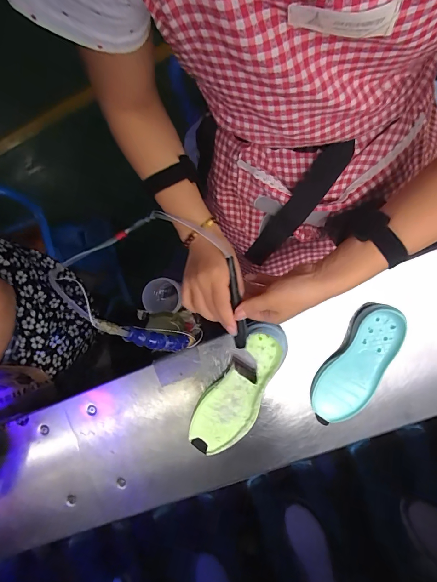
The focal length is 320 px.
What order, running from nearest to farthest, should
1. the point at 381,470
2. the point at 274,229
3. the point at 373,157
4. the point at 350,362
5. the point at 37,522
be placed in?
the point at 373,157
the point at 274,229
the point at 350,362
the point at 381,470
the point at 37,522

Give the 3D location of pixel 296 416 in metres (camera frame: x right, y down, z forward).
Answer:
(0.129, 0.207, 0.530)

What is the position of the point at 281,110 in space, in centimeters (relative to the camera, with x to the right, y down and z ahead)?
(5.6, -16.0, 28.5)

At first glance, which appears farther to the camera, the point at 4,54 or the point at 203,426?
the point at 4,54

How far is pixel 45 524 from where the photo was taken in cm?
60.6

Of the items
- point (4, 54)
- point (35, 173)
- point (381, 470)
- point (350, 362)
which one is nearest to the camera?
point (350, 362)

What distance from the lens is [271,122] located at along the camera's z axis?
11.91 inches

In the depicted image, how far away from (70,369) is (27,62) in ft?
3.143

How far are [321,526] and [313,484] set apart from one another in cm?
6.3

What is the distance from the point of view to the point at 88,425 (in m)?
0.603

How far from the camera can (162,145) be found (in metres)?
0.390

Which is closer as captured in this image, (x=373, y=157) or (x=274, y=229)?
(x=373, y=157)

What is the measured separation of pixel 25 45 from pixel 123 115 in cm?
94.7

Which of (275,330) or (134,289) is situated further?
(134,289)

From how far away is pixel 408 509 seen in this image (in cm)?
53.6

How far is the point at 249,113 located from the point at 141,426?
52.5 cm

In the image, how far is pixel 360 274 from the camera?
1.090 ft

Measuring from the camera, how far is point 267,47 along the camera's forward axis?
0.733 ft

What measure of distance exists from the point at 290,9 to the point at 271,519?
70.8 centimetres

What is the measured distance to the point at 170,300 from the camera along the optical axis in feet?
2.379

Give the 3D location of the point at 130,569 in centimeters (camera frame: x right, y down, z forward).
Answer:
(-17.1, 54.4, 62.9)

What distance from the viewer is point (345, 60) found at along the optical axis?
25.2cm

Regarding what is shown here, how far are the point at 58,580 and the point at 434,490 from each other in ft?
2.463
